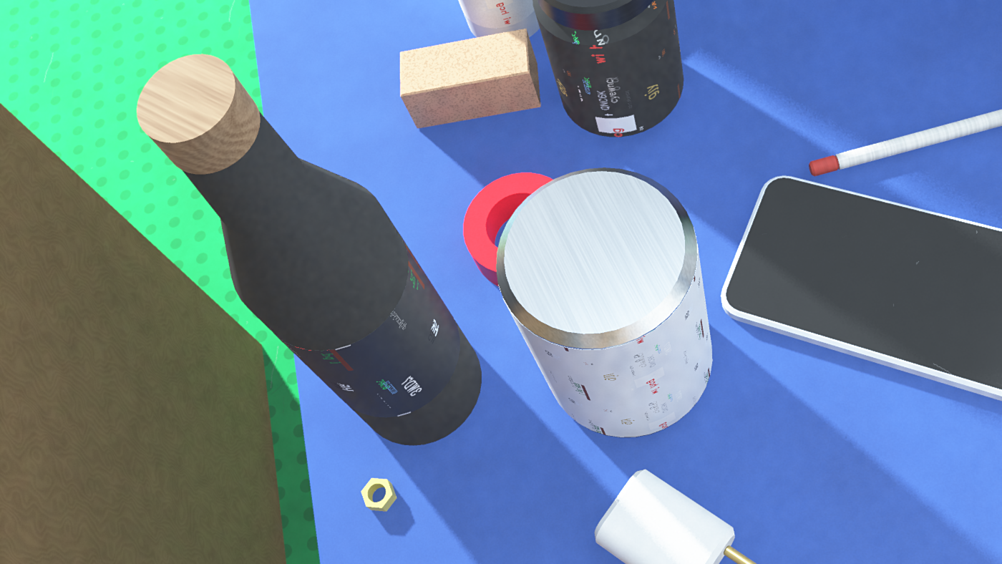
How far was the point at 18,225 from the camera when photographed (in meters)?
0.802

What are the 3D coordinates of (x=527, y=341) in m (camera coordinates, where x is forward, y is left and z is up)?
(0.418, -0.010, -0.022)

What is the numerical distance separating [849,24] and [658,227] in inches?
8.58

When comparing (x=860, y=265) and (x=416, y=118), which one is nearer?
(x=860, y=265)

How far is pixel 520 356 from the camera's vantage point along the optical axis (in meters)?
0.507

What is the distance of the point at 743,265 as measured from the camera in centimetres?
49.3

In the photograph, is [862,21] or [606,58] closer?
[606,58]

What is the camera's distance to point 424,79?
0.551m

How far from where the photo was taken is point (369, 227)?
37.8cm

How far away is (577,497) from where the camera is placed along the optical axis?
47.3 cm

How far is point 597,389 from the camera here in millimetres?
423

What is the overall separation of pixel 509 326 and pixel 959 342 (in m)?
0.195

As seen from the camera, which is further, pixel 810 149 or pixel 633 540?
pixel 810 149

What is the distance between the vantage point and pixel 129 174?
140.1 centimetres

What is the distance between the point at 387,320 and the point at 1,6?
4.703 feet

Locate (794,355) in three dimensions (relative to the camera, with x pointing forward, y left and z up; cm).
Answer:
(47.9, -12.8, -3.2)

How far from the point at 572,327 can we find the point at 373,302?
7.0cm
